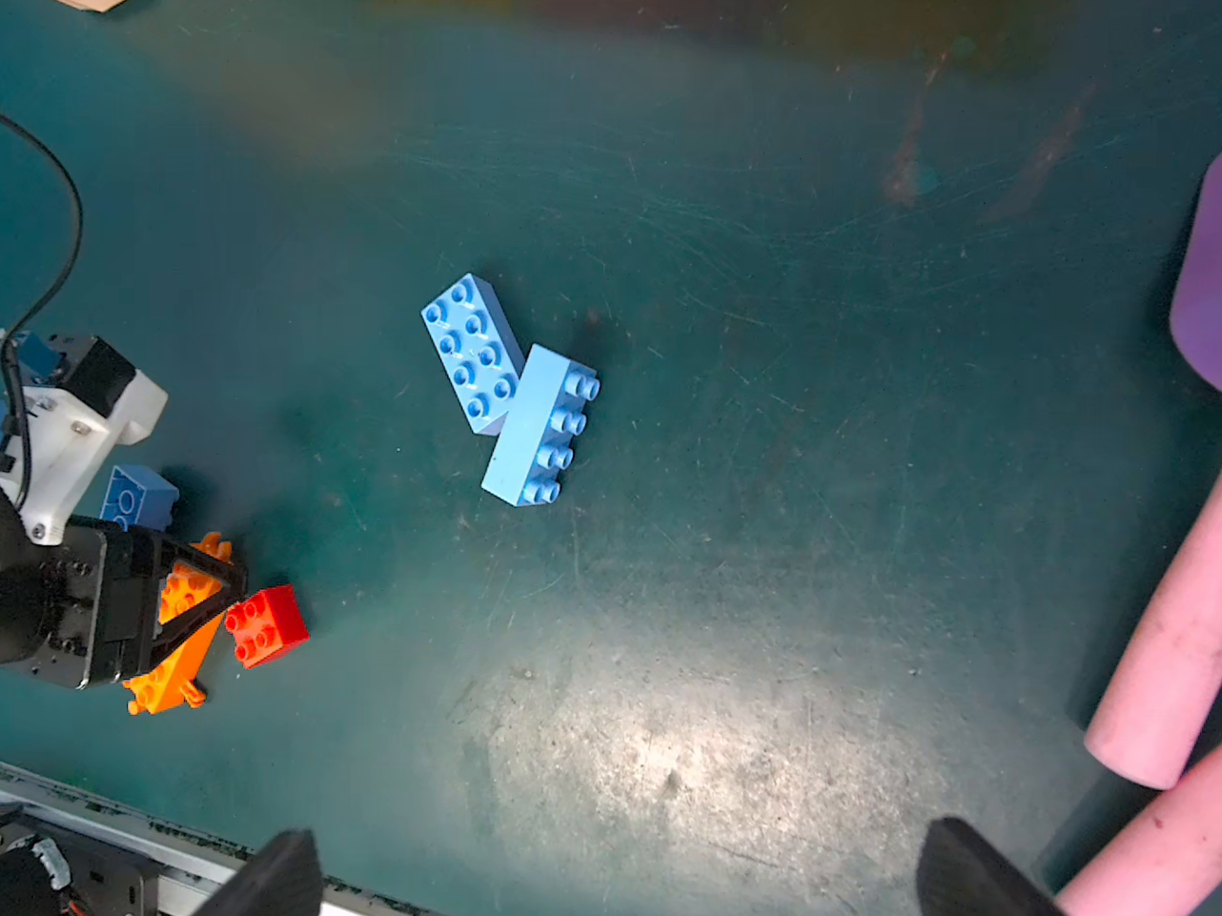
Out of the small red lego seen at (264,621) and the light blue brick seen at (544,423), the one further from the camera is the small red lego.
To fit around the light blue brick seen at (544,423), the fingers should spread 31 mm.
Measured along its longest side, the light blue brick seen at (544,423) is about 62 mm.
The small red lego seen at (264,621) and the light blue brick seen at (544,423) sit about 203 mm from each other.
